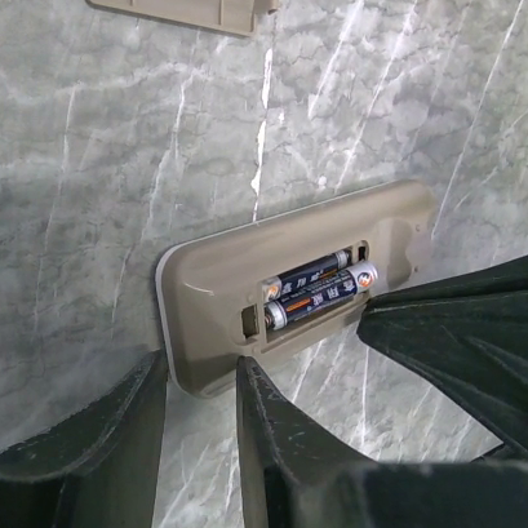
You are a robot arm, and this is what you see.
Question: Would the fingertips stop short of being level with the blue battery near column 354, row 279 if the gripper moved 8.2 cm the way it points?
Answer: No.

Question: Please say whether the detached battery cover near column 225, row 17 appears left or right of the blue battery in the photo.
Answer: Left.

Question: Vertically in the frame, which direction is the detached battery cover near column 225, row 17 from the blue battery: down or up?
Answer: Up.

